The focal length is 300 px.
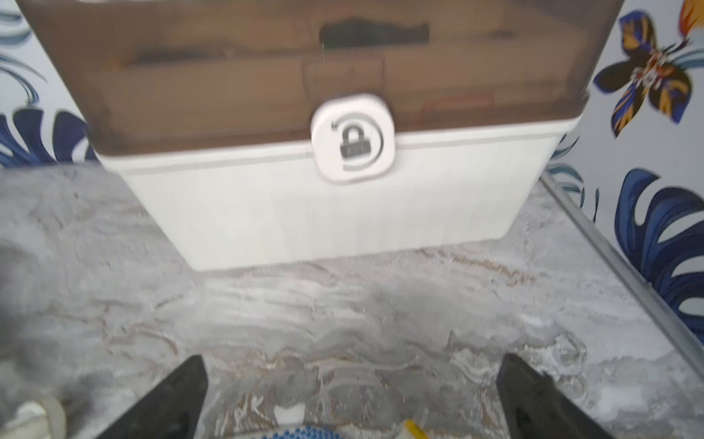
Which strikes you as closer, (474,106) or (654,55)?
(474,106)

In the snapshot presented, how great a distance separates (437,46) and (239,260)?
0.227m

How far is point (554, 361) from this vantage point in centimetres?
22.6

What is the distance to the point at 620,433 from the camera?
0.641ft

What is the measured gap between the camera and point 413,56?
0.165 m

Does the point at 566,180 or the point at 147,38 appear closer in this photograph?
the point at 147,38

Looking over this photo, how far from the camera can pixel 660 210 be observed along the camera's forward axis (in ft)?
0.961

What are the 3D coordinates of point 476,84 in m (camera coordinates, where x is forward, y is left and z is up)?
(0.179, -0.077, 0.078)

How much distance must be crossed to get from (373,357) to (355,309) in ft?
0.132

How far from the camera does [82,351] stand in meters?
0.242

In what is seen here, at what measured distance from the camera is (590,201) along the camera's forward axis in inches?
14.83

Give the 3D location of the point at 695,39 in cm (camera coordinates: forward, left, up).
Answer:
(25.1, -30.6, 14.9)

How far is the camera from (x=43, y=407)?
20.5cm

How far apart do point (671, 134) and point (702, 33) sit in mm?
81

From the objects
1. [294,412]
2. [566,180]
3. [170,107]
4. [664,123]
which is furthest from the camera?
[566,180]

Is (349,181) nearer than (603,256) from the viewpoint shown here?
Yes

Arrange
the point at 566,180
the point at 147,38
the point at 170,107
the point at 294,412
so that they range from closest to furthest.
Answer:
the point at 147,38 → the point at 170,107 → the point at 294,412 → the point at 566,180

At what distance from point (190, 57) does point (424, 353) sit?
9.43 inches

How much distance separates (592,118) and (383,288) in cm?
33.8

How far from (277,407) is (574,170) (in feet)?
1.451

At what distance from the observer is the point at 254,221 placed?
0.237m

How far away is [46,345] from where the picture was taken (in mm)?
246

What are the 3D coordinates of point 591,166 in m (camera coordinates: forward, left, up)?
(0.370, -0.305, 0.063)
